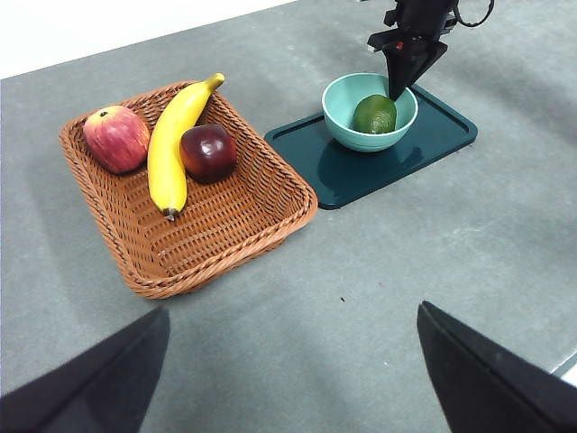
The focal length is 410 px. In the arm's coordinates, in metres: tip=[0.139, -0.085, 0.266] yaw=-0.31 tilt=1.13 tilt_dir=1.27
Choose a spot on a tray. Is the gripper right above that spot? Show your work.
Tray: at (361, 172)
Where the gripper would land: below the image
Offset right in the image ≈ 0.076 m
Offset up in the image ≈ 0.338 m
Image right, in the arm's axes = (cos(yaw), sin(yaw)) = (cos(-0.31), sin(-0.31)) = (0.952, -0.305)
Image up, in the arm's axes = (-sin(yaw), cos(yaw)) = (0.305, 0.952)
Move = offset right · image right + offset up · image up = 0.076 · (0.952, -0.305) + 0.338 · (0.305, 0.952) = (0.175, 0.299) m
Goal = tip + move = (0.139, -0.085) + (0.175, 0.299) = (0.314, 0.214) m
Distance to move = √(0.175² + 0.299²) = 0.346 m
Lined up (within 0.02 m)? 0.346 ≥ 0.02, so no
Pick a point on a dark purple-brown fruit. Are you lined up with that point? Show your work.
Dark purple-brown fruit: at (208, 152)
Where the gripper would land: below the image
Offset right in the image ≈ -0.103 m
Offset up in the image ≈ 0.308 m
Image right, in the arm's axes = (cos(yaw), sin(yaw)) = (cos(-0.31), sin(-0.31)) = (0.952, -0.305)
Image up, in the arm's axes = (-sin(yaw), cos(yaw)) = (0.305, 0.952)
Move = offset right · image right + offset up · image up = -0.103 · (0.952, -0.305) + 0.308 · (0.305, 0.952) = (-0.004, 0.325) m
Goal = tip + move = (0.139, -0.085) + (-0.004, 0.325) = (0.135, 0.240) m
Distance to move = √((-0.004)² + 0.325²) = 0.325 m
Lined up (within 0.02 m)? 0.325 ≥ 0.02, so no
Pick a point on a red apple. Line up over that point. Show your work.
Red apple: at (115, 137)
Where the gripper would land: below the image
Offset right in the image ≈ -0.207 m
Offset up in the image ≈ 0.324 m
Image right, in the arm's axes = (cos(yaw), sin(yaw)) = (cos(-0.31), sin(-0.31)) = (0.952, -0.305)
Image up, in the arm's axes = (-sin(yaw), cos(yaw)) = (0.305, 0.952)
Move = offset right · image right + offset up · image up = -0.207 · (0.952, -0.305) + 0.324 · (0.305, 0.952) = (-0.098, 0.372) m
Goal = tip + move = (0.139, -0.085) + (-0.098, 0.372) = (0.041, 0.287) m
Distance to move = √((-0.098)² + 0.372²) = 0.385 m
Already lined up (within 0.02 m)? 0.385 ≥ 0.02, so no
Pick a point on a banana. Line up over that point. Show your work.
Banana: at (172, 135)
Where the gripper would land: below the image
Offset right in the image ≈ -0.151 m
Offset up in the image ≈ 0.347 m
Image right, in the arm's axes = (cos(yaw), sin(yaw)) = (cos(-0.31), sin(-0.31)) = (0.952, -0.305)
Image up, in the arm's axes = (-sin(yaw), cos(yaw)) = (0.305, 0.952)
Move = offset right · image right + offset up · image up = -0.151 · (0.952, -0.305) + 0.347 · (0.305, 0.952) = (-0.038, 0.376) m
Goal = tip + move = (0.139, -0.085) + (-0.038, 0.376) = (0.101, 0.291) m
Distance to move = √((-0.038)² + 0.376²) = 0.378 m
Already lined up (within 0.02 m)? 0.378 ≥ 0.02, so no
